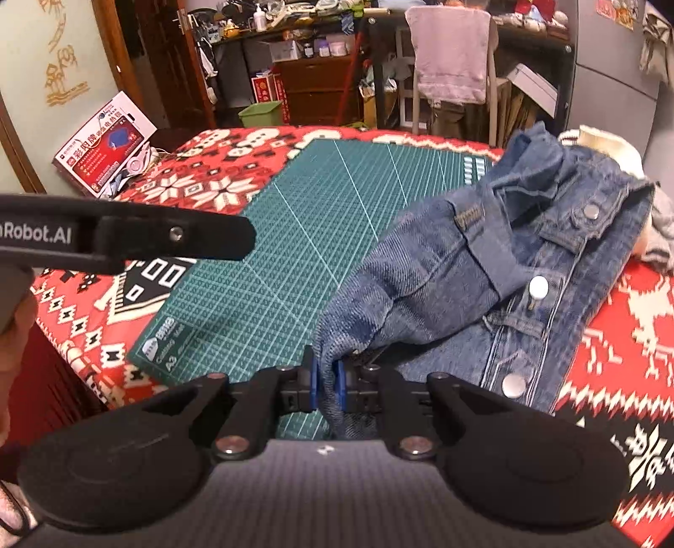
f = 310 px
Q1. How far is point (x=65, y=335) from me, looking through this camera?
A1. ~0.274 m

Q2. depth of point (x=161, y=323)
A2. ~0.273 m

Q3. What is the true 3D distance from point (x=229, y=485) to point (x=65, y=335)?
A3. ~0.375 m

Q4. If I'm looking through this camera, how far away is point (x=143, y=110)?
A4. ~1.378 m

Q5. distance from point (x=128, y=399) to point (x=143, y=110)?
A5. ~1.805 m

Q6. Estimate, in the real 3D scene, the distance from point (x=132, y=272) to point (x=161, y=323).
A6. ~0.110 m

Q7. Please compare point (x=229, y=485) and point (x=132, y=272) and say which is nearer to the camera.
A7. point (x=229, y=485)

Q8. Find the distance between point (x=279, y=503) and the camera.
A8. ~0.041 m

